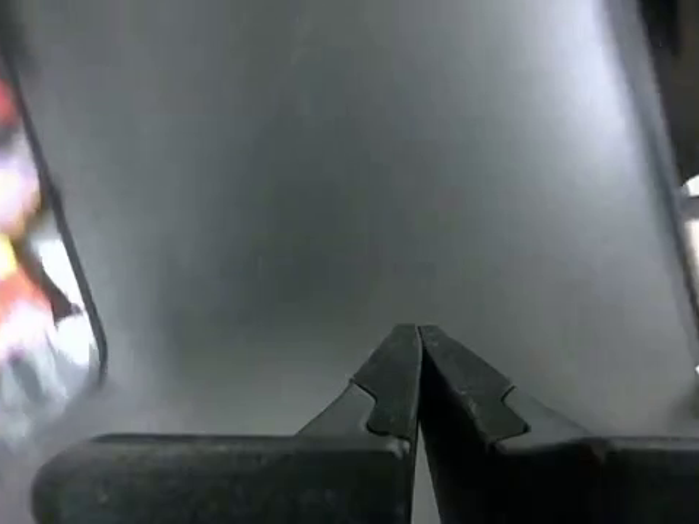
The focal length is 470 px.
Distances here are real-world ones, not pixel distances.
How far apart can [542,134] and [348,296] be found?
0.126 m

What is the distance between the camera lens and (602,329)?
0.788 feet

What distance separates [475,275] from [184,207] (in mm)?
133

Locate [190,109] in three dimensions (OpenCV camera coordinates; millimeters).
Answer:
(-63, -61, 191)

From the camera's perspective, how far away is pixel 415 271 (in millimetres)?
216

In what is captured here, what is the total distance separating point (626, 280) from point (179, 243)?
223 mm

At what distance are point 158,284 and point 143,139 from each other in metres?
0.057

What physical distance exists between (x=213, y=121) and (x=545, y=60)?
16.3 cm

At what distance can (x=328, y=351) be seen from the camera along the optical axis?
206 millimetres

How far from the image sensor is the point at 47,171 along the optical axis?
18.0 cm

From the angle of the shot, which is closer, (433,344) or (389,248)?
(433,344)

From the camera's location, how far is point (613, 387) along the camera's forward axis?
243 millimetres

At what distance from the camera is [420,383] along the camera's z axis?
80mm

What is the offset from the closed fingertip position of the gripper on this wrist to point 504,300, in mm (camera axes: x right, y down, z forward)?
(60, -1, 118)

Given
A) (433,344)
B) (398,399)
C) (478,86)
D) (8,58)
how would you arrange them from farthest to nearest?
1. (478,86)
2. (8,58)
3. (433,344)
4. (398,399)

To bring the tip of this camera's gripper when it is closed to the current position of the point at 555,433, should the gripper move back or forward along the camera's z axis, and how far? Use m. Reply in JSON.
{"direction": "back", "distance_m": 0.050}

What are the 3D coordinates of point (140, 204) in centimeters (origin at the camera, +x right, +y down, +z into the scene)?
(-8.1, -2.2, 18.7)

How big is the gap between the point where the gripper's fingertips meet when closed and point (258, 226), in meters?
0.110

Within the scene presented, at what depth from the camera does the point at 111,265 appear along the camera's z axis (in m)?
0.185

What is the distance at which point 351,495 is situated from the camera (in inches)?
1.38

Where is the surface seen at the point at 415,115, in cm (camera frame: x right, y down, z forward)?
(3.0, -6.7, 21.4)

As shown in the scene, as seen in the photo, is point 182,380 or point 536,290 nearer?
point 182,380

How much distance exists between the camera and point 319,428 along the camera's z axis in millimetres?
60

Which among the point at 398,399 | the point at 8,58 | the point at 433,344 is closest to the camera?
the point at 398,399

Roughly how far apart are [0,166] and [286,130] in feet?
0.344

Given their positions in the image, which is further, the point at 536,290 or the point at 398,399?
the point at 536,290

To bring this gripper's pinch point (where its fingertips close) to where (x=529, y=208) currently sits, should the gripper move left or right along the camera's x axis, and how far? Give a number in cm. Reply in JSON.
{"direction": "right", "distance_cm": 7.3}
